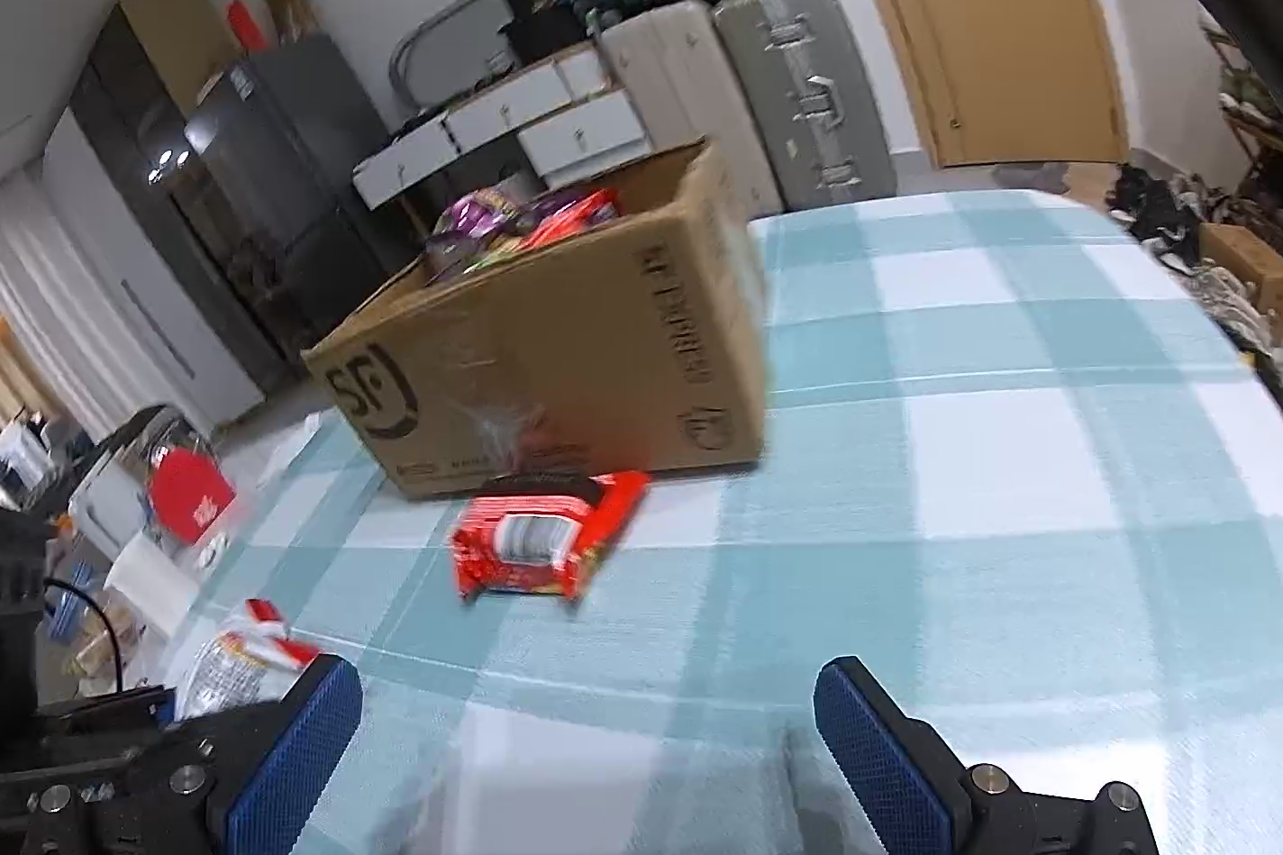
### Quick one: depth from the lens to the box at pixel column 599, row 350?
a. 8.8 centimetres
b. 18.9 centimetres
b. 18.9 centimetres

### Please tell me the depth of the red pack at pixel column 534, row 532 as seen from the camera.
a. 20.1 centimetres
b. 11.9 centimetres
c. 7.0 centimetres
a. 20.1 centimetres

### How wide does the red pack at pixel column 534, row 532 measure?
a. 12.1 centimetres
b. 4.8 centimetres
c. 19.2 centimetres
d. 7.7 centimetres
b. 4.8 centimetres

